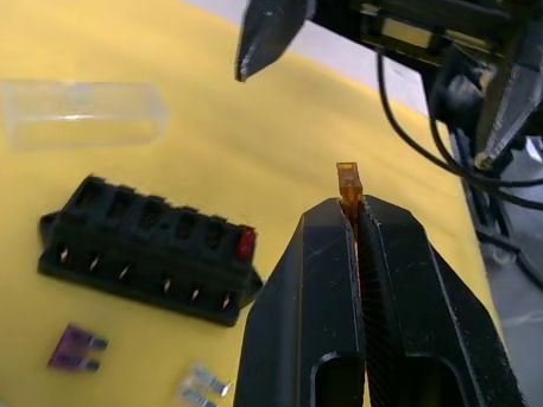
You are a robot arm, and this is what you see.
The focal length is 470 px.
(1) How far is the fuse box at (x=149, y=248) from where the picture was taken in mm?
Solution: About 213mm.
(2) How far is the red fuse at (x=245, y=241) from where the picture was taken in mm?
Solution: About 228mm.
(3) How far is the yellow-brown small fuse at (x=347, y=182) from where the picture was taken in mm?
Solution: About 98mm.
